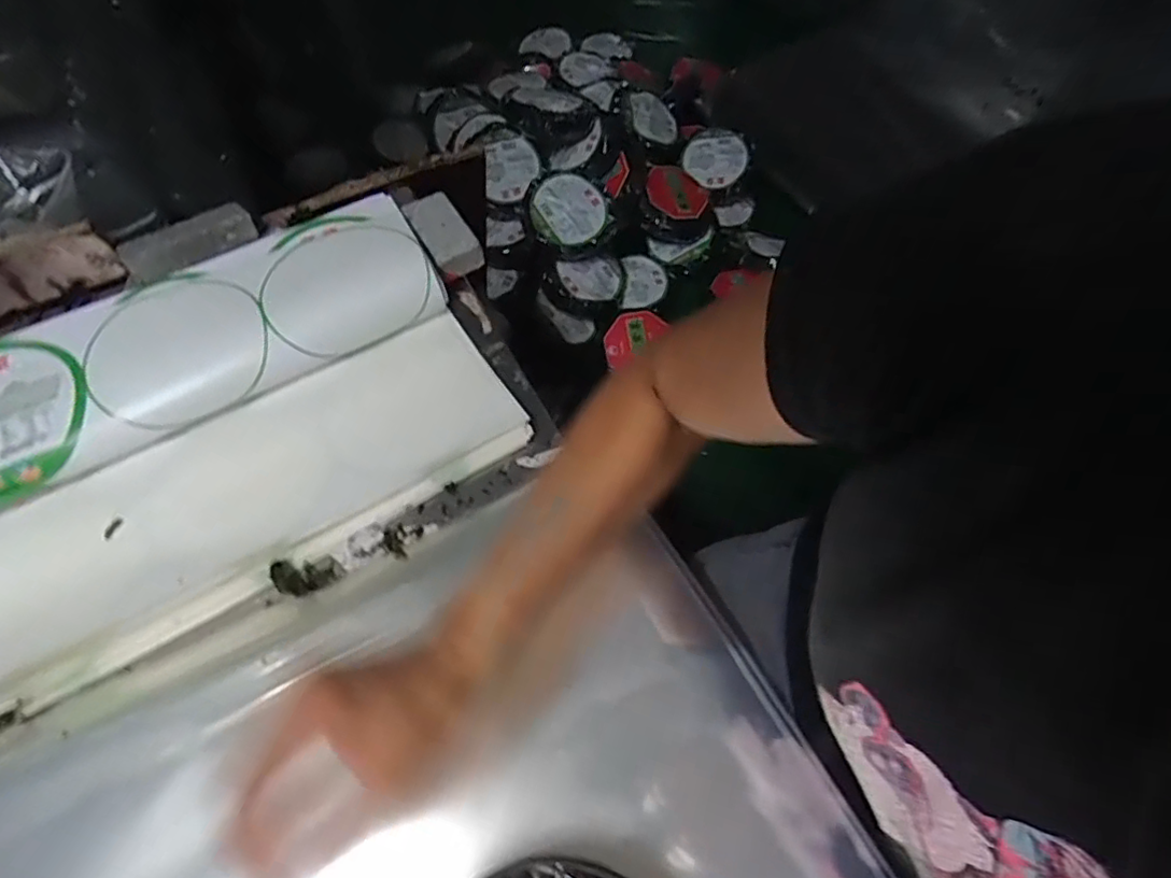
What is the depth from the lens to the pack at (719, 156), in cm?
147.5
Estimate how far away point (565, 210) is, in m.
1.254
